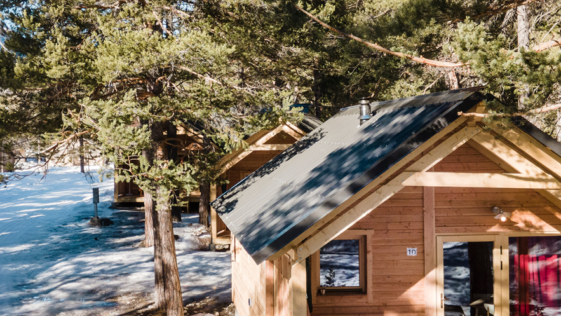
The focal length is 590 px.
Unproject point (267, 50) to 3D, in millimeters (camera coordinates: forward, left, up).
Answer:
(11590, 301, 2051)

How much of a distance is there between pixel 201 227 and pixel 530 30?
1497 centimetres

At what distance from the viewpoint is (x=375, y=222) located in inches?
369

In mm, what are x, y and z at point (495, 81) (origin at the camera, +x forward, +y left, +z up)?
(6935, -2357, 829)

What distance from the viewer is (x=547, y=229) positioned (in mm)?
9140

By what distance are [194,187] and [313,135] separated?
10.4ft

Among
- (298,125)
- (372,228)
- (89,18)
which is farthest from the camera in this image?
(298,125)

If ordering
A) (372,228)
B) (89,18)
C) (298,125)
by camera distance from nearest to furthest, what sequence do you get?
(372,228) < (89,18) < (298,125)

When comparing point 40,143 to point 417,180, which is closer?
point 417,180

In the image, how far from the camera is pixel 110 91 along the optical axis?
39.4 ft

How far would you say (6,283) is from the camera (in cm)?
1554

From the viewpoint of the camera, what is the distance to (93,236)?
22.9 m

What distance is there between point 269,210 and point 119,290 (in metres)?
8.03

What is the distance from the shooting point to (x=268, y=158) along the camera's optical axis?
19.3m

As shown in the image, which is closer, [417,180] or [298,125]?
[417,180]

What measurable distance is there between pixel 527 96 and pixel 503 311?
393 cm

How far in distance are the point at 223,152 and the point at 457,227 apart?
489 cm

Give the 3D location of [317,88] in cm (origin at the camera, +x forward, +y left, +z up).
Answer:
(1765, -101, 199)

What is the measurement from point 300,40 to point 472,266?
522 cm

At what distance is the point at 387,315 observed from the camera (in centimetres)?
938

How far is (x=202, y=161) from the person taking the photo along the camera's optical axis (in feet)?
38.7

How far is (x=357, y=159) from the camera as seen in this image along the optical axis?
8037 millimetres

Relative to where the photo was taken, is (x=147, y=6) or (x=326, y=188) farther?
(x=147, y=6)
